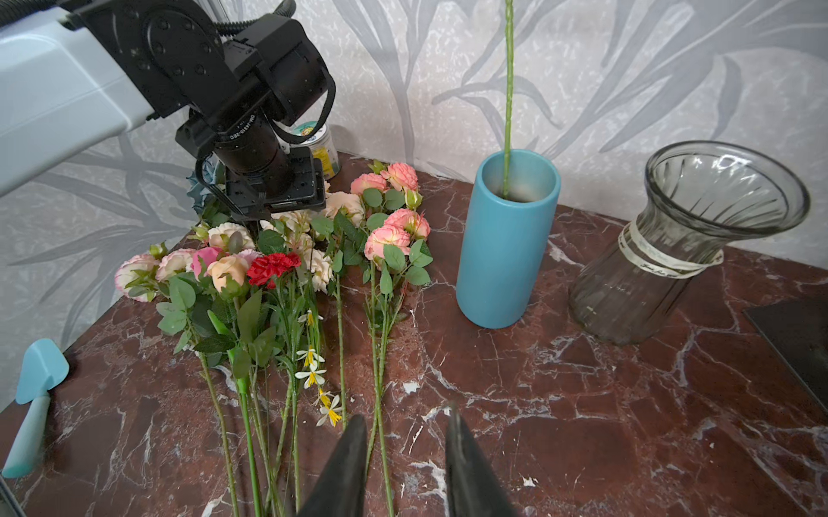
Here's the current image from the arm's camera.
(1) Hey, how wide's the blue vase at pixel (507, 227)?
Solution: 8.0 centimetres
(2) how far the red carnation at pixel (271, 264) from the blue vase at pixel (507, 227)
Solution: 31.2 centimetres
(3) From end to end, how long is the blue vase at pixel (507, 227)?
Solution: 21.4 centimetres
